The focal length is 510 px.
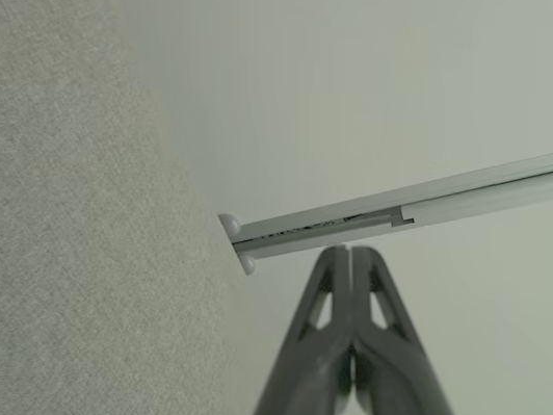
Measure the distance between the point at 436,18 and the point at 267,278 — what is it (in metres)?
0.454

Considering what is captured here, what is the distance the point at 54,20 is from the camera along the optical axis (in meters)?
0.264

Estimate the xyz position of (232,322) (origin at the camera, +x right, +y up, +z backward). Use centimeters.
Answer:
(-3.0, -8.1, -37.6)

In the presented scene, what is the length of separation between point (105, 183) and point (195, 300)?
0.097 m

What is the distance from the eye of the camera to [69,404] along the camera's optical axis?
0.212 m

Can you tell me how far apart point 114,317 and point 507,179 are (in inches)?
22.56

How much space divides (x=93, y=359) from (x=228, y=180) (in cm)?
52.3

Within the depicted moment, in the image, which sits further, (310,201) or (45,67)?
(310,201)

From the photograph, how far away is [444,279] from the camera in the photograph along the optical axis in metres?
0.759

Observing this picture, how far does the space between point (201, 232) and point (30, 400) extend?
18.1 centimetres

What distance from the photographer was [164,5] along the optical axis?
0.636 meters

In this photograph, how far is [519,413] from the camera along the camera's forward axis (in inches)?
34.36

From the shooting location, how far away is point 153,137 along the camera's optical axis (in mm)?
333

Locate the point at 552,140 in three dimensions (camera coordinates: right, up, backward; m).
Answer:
(0.357, 0.086, -0.622)

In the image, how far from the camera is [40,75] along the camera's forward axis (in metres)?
0.244

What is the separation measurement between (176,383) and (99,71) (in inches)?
6.76

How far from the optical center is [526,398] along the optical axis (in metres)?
0.852

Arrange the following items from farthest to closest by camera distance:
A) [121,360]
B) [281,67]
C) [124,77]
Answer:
[281,67]
[124,77]
[121,360]

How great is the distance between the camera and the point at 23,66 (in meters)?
0.235

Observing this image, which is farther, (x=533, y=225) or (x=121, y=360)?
(x=533, y=225)

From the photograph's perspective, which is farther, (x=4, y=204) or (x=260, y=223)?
(x=260, y=223)

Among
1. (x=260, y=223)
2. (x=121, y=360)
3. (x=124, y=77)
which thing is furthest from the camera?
(x=260, y=223)

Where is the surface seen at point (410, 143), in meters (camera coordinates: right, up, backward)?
(0.176, 0.085, -0.662)
